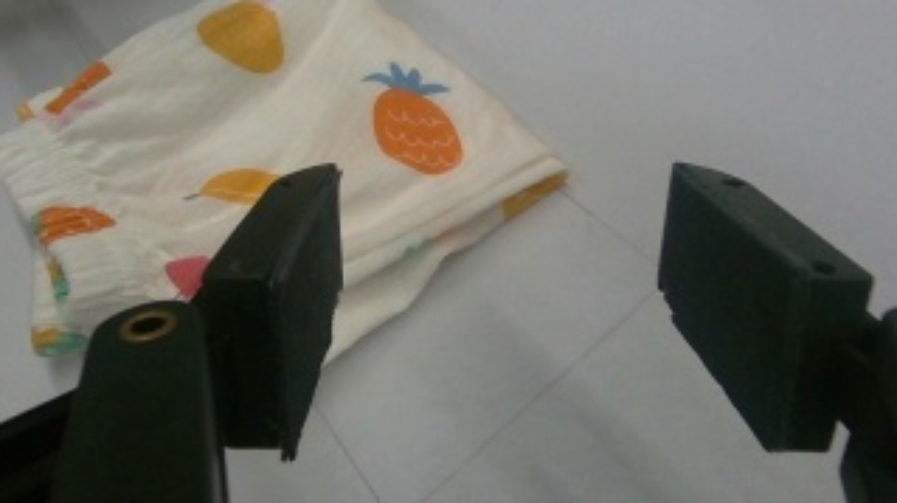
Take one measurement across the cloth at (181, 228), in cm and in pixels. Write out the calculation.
Actual span: about 14.4 cm
Endpoints: (31, 321), (451, 64)
Span in pixels = sqrt((451 - 31)^2 + (321 - 64)^2) = 492 px
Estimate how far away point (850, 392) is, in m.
0.068
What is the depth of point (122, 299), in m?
0.156
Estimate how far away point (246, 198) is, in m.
0.180
